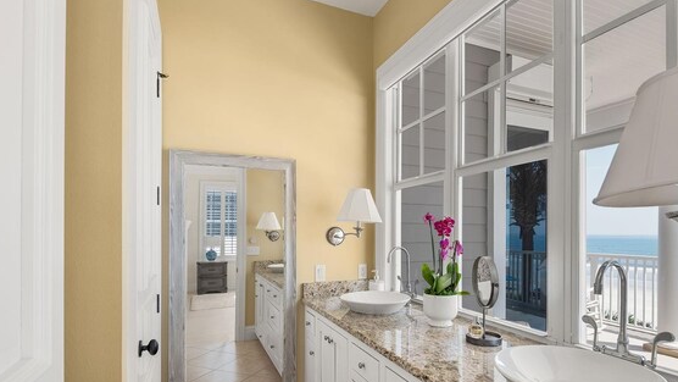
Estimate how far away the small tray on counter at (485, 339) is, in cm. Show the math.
Opposite edges: (465, 339), (502, 339)
Real size ~ 15.1 cm
Apparent size = 502 - 465 = 37 px
Focal length ~ 370 px
Distance from the camera = focal length * real size / apparent size = 370 * 15.1 / 37 = 151.0 cm
